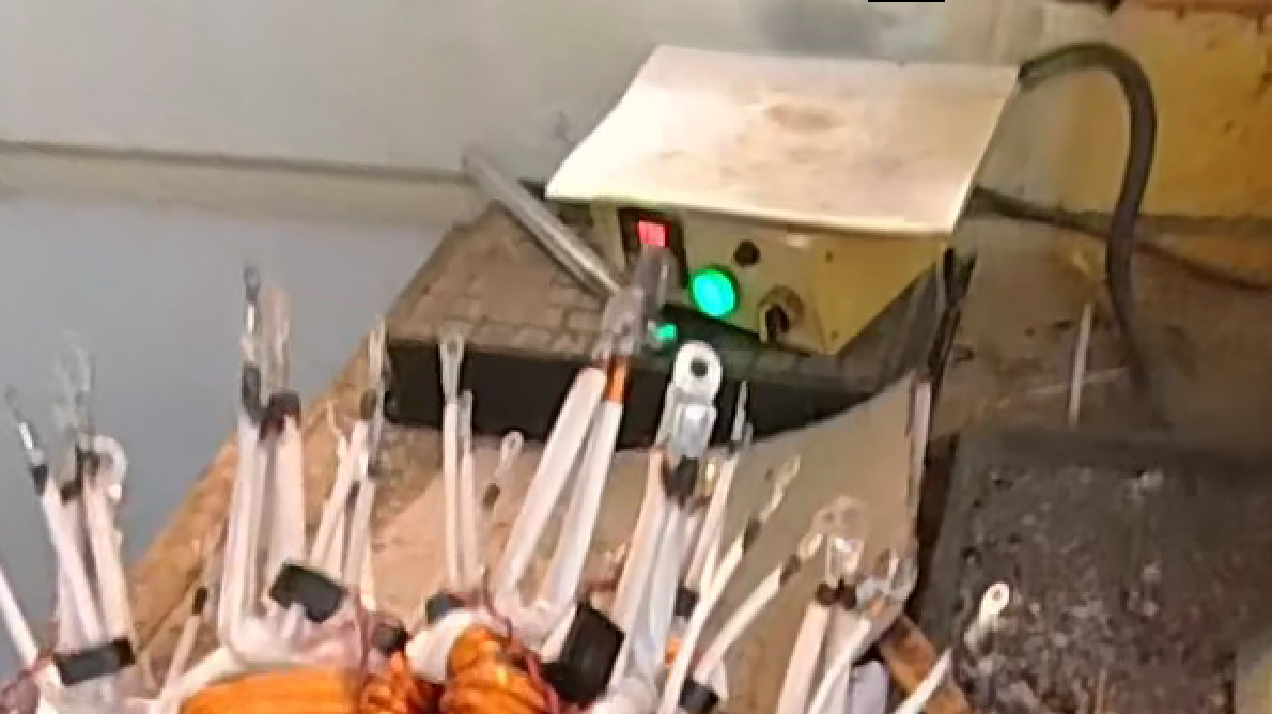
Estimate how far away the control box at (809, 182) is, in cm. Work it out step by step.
Endpoints: (545, 185), (973, 185)
True span ≈ 28.0 cm
Span in the image = 973 - 545 = 428 px
Focal length ≈ 1360 px
Depth = focal length * true span / span in the image = 1360 * 28.0 / 428 = 89.0 cm
